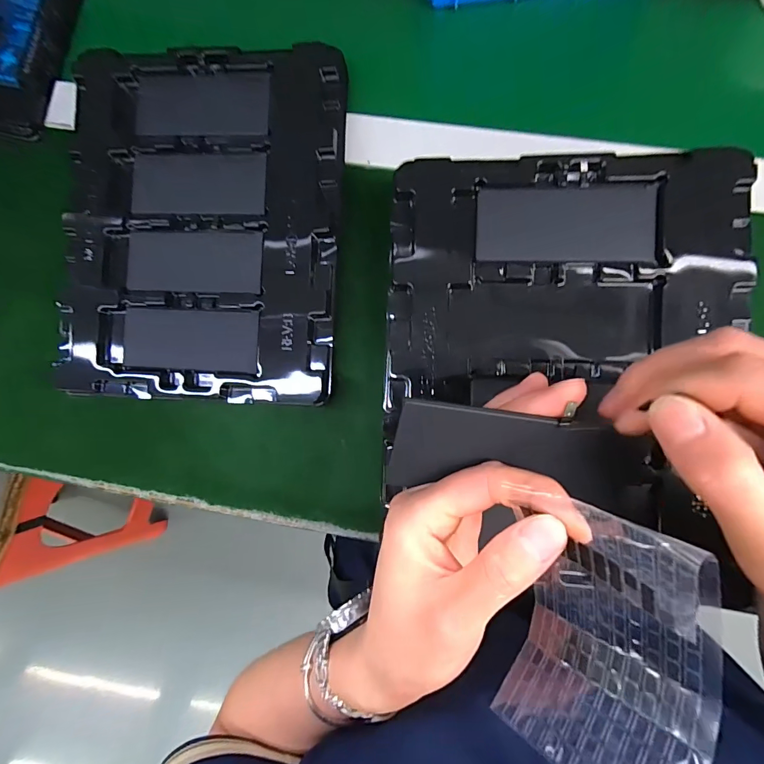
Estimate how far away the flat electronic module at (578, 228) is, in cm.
25.9
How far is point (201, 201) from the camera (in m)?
0.31
